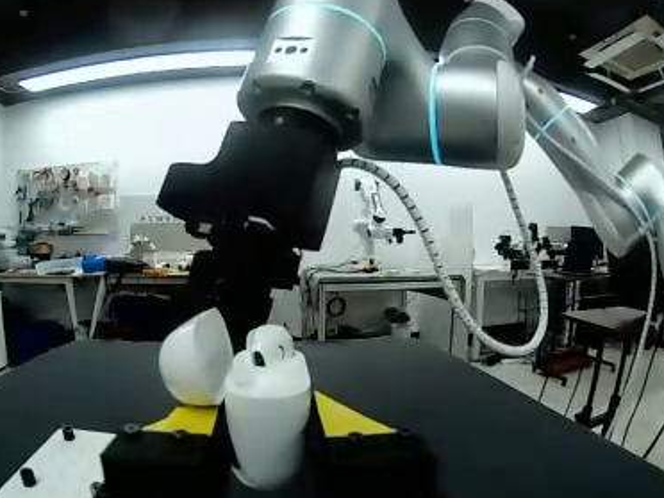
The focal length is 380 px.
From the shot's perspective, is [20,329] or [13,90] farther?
[13,90]

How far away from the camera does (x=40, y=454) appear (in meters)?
0.202

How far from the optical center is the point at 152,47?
2.529 metres

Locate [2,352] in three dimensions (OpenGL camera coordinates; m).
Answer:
(-2.396, -0.780, -1.909)

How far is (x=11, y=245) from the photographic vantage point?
2.452m

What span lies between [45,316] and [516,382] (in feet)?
12.404

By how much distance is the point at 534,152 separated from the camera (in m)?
3.562

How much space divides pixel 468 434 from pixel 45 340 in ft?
9.495

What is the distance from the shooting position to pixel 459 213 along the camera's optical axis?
2.965m

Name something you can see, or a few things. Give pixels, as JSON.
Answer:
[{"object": "lid", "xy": [195, 356]}]

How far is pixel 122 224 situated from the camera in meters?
2.833

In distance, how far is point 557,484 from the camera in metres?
0.213

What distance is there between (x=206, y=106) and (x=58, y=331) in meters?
2.276

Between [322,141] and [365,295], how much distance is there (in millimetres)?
2969

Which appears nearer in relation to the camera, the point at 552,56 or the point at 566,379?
the point at 566,379

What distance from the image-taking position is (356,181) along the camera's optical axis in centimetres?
296.0

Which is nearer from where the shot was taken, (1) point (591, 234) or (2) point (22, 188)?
(2) point (22, 188)

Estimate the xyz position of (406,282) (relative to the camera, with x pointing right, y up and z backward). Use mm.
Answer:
(460, -206, -2292)
